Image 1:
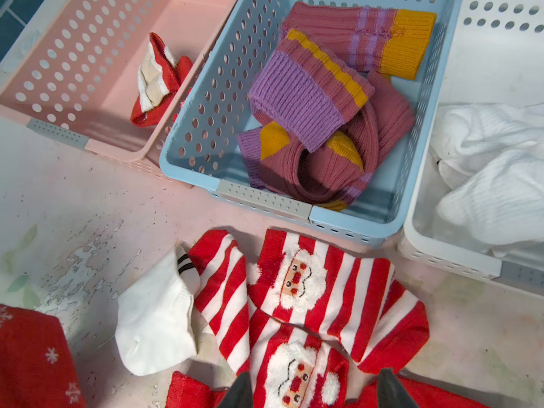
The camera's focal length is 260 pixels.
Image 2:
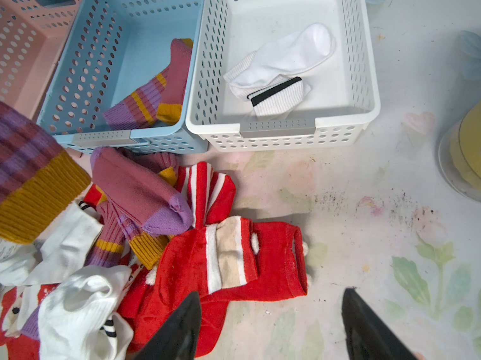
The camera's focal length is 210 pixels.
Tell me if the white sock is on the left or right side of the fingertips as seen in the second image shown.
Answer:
left
